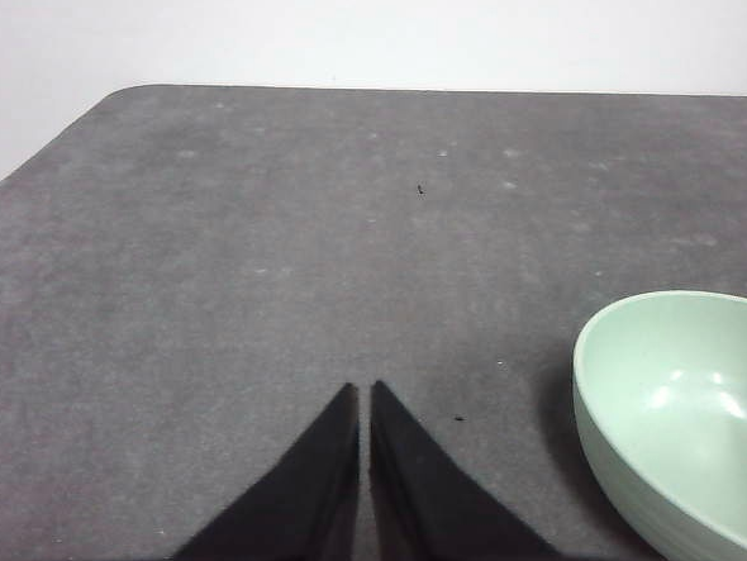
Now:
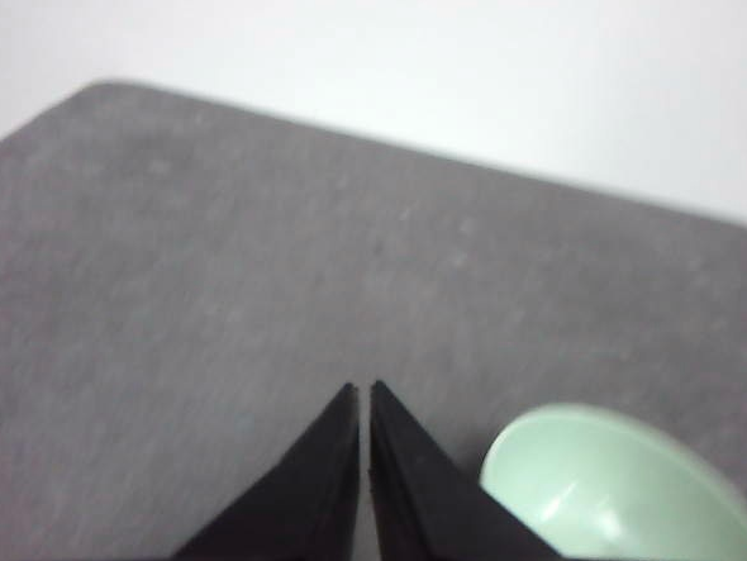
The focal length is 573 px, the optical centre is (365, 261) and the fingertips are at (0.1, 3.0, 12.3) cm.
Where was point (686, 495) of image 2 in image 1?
out of view
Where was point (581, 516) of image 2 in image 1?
[697, 397]
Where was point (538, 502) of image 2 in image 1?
[644, 390]
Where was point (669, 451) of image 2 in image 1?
out of view
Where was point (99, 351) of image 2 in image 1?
[155, 325]
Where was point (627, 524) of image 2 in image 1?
out of view
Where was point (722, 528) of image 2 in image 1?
out of view
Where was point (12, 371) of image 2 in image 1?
[72, 356]
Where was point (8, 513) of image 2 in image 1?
[87, 484]
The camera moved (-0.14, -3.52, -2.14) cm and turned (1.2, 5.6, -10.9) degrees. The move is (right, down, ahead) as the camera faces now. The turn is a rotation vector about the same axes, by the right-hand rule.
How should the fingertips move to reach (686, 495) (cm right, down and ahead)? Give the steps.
In image 1: out of view, so can't triangulate
Depth ≈ 28.8 cm
Right of the camera = (x − centre x) × depth / focal length = (686 − 365) × 28.8 / 573 = 16.1 cm
Down from the camera = (y − centre y) × depth / focal length = (495 − 261) × 28.8 / 573 = 11.8 cm
From the fingertips = (right, down, depth) − fingertips = (16.1, 11.8, 28.8) − (0.1, 3.0, 12.3) = (16.0, 8.8, 16.5) cm
Would the fingertips close on that exact spot? no
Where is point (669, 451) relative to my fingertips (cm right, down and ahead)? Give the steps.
In image 1: out of view, so can't triangulate
Depth ≈ 29.5 cm
Right of the camera ≈ 15.5 cm
Down from the camera ≈ 9.7 cm
From the fingertips = (right, down, depth) − fingertips = (15.5, 9.7, 29.5) − (0.1, 3.0, 12.3) = (15.4, 6.7, 17.2) cm
Would the fingertips close on that exact spot? no
